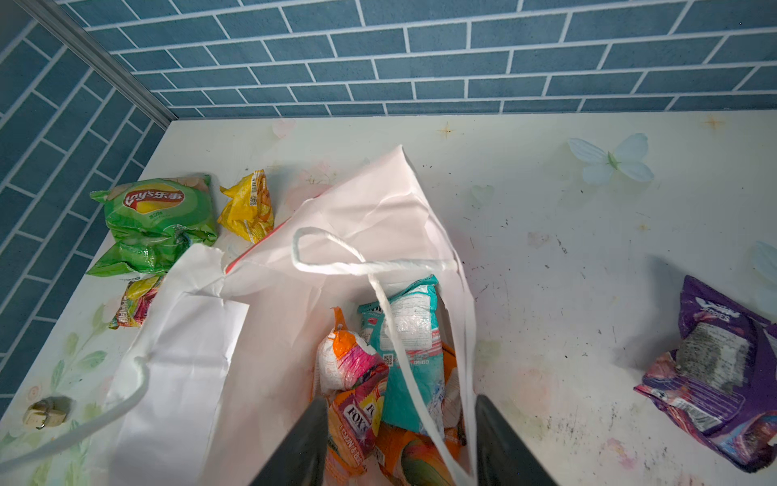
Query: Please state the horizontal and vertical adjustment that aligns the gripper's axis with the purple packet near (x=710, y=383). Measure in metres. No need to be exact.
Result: 0.28 m right, 0.12 m down
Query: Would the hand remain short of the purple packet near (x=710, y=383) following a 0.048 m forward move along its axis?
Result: Yep
